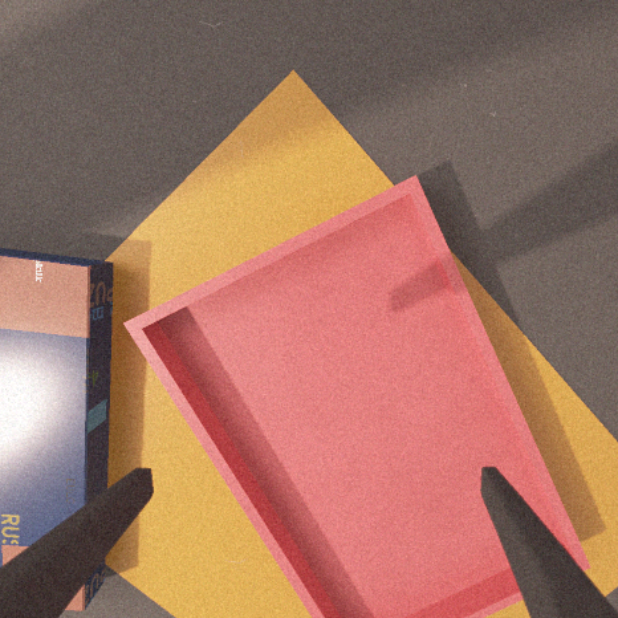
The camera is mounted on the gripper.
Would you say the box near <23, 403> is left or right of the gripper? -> Should be left.
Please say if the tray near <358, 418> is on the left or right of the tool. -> Hmm, right.
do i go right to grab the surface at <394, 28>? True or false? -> True
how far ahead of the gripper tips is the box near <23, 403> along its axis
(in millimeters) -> The box near <23, 403>: 67 millimeters.
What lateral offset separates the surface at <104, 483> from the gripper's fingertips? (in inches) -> Approximately 4.9 inches left.
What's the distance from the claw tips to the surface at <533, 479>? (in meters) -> It's 0.164 meters.
